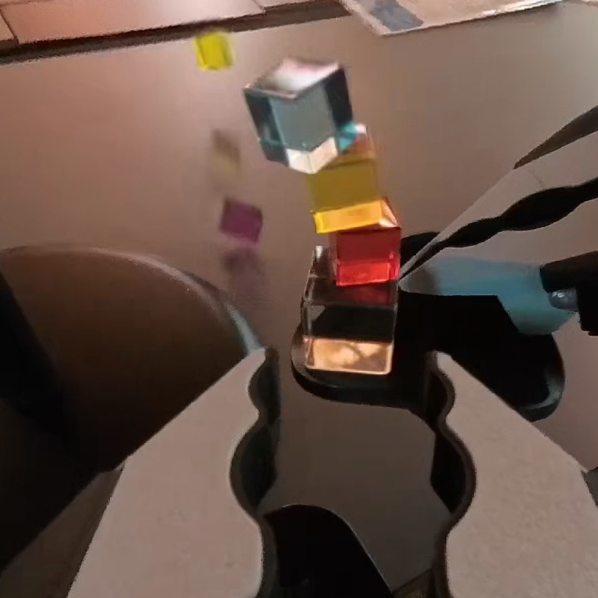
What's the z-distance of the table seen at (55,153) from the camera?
about 49.9cm
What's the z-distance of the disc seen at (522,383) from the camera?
about 23.5cm
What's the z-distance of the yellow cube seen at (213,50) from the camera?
about 58.5cm
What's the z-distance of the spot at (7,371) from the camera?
about 27.0cm
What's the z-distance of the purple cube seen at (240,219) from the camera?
about 44.9cm
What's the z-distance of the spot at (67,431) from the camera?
about 27.9cm
